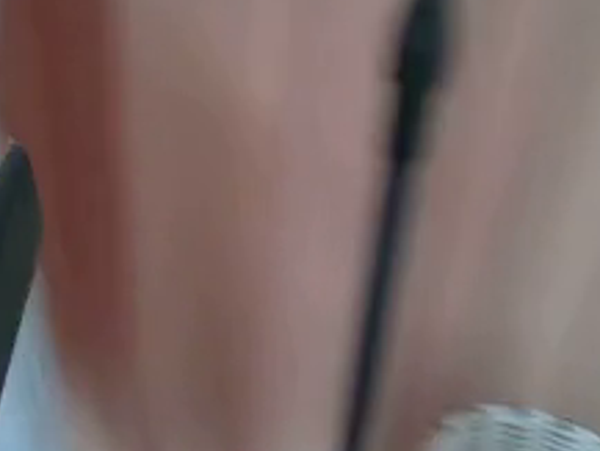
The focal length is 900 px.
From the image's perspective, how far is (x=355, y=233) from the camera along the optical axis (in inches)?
32.28

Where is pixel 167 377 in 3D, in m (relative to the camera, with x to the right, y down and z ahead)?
(-0.134, 0.155, 0.911)

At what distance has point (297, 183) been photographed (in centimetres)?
77.3

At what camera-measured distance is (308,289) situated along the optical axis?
0.86 meters

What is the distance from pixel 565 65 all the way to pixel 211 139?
0.30 metres

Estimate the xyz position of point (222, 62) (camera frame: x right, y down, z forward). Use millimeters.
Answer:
(-59, -125, 693)

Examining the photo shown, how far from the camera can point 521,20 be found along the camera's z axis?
709mm

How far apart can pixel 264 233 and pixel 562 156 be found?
27.5 cm

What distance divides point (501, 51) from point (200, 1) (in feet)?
0.81

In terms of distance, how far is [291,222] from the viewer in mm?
800

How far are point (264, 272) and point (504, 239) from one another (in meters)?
0.23

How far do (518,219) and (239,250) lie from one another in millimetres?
262

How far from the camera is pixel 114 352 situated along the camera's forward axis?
2.892 feet

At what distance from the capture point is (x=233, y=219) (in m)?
0.79

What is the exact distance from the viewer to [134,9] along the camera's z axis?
0.66 meters

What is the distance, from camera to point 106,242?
2.580 ft

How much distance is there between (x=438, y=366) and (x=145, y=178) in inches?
15.24

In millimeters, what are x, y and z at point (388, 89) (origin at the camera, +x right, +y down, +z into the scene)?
(71, -108, 719)
